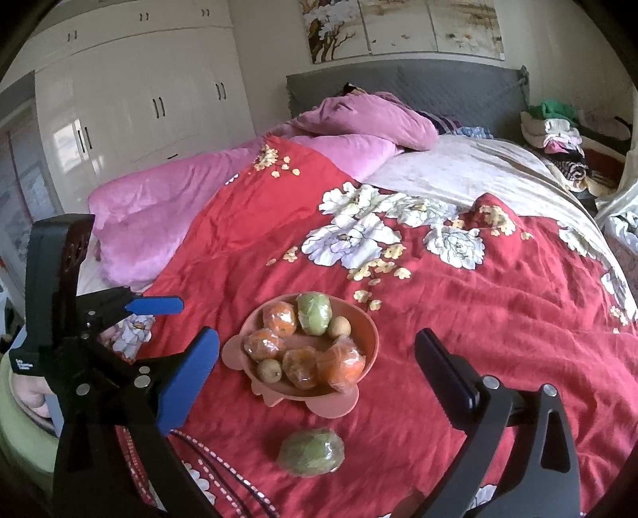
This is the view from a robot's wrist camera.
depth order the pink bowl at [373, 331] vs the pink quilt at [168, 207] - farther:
the pink quilt
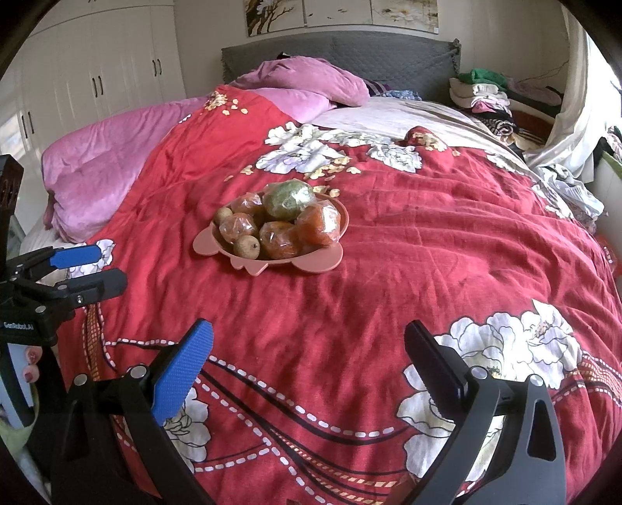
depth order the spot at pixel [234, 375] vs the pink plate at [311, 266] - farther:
the pink plate at [311, 266]
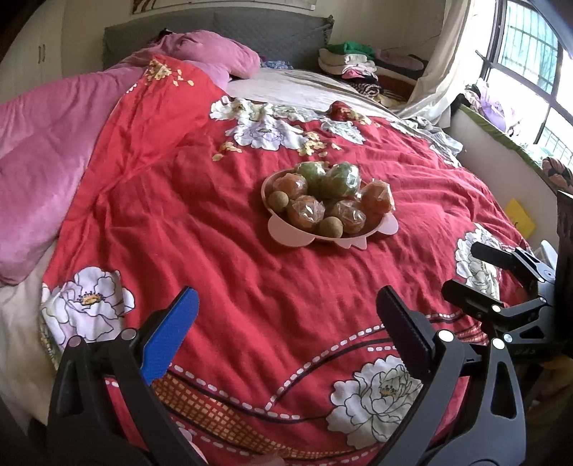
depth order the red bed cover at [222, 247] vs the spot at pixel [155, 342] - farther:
the red bed cover at [222, 247]
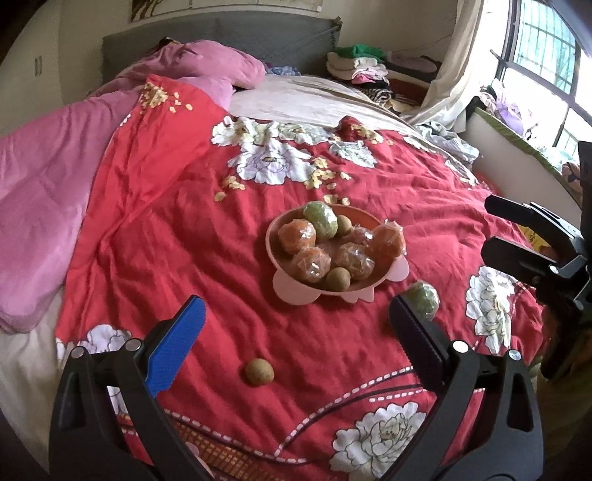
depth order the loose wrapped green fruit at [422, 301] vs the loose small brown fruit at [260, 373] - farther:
the loose wrapped green fruit
